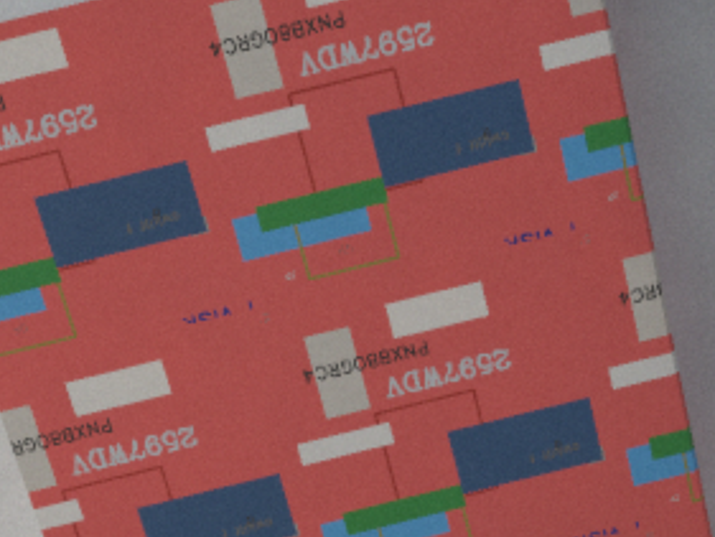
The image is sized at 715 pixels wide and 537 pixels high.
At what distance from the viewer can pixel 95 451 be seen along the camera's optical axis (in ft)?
0.783

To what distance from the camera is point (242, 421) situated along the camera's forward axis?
236 mm

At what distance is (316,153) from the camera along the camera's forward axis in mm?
226

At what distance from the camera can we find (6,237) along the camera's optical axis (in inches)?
9.11

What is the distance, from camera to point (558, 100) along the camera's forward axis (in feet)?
0.730

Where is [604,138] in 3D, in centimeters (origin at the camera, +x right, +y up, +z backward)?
(4.9, 2.6, -22.3)

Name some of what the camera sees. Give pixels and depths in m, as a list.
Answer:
- book (339,355): 0.233 m

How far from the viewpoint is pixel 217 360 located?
0.769ft

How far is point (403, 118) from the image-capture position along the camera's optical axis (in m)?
0.224

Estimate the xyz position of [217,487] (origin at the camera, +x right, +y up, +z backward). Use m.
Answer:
(-0.029, -0.046, -0.239)

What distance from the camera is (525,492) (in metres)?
0.237
